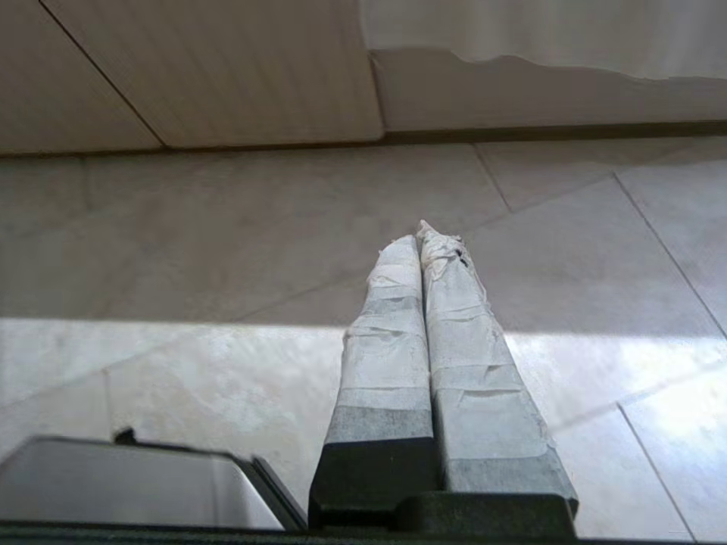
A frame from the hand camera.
Judge whether pixel <659, 405> lies more than 100 centimeters away from the camera.

Nope

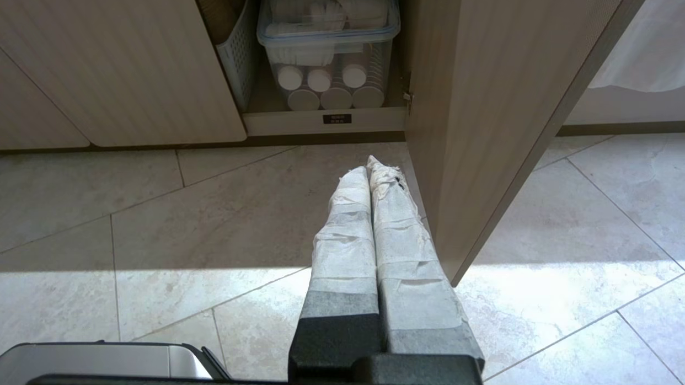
Judge whether pixel <217, 17> lies more than 50 centimeters away from the camera.

Yep

